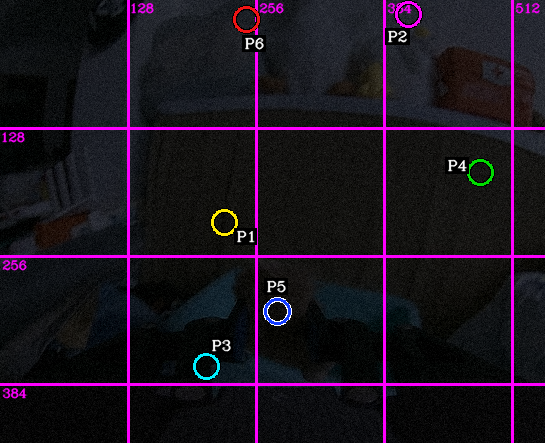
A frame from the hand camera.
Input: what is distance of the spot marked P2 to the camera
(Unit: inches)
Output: around 14 inches
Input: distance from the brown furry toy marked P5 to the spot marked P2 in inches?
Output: around 20 inches
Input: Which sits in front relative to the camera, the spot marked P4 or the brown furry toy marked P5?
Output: the brown furry toy marked P5
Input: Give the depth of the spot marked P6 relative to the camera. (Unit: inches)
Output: around 18 inches
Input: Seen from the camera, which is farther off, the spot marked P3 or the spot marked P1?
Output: the spot marked P1
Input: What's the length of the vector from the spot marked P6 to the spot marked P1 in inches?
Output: around 15 inches
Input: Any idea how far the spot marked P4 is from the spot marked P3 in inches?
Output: around 17 inches
